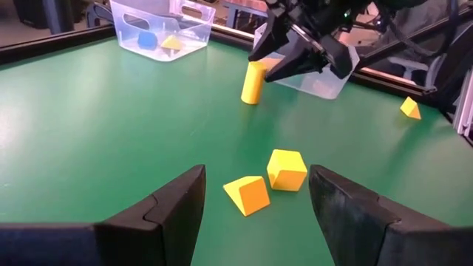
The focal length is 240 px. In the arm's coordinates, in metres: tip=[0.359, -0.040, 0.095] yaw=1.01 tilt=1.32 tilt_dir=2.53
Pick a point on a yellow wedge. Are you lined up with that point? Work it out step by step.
Yellow wedge: pixel (247, 193)
Spot straight below the gripper: below the picture
Error right in the picture ≈ 0.016 m
Error up in the picture ≈ 0.072 m
Picture right, in the arm's axes = (cos(yaw), sin(yaw)) = (cos(1.01), sin(1.01)) = (0.532, 0.847)
Picture up, in the arm's axes = (-sin(yaw), cos(yaw)) = (-0.847, 0.532)
Move = error right · picture right + error up · picture up = 0.016 · (0.532, 0.847) + 0.072 · (-0.847, 0.532) = (-0.052, 0.052) m
Target = tip + move = (0.359, -0.040) + (-0.052, 0.052) = (0.307, 0.012) m
Length of the move = √((-0.052)² + 0.052²) = 0.074 m
Lined up (within 0.02 m)? 0.074 ≥ 0.02, so no
